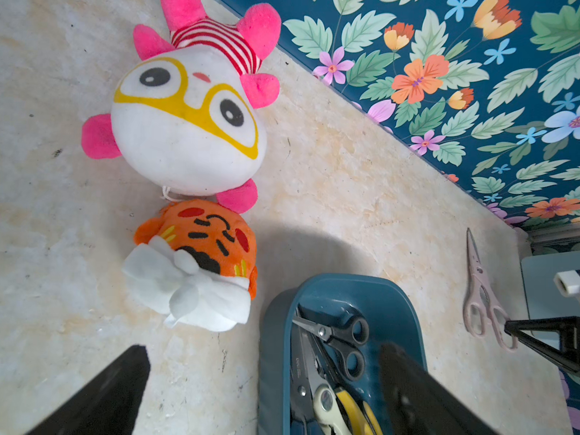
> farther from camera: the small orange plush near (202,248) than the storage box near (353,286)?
no
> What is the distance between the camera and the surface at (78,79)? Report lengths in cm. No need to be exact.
around 20 centimeters
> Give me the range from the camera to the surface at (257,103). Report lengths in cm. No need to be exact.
around 24 centimeters
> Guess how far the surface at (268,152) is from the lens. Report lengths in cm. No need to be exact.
around 30 centimeters
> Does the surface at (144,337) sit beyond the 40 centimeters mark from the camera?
no
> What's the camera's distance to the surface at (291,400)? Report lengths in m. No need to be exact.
around 0.21 meters
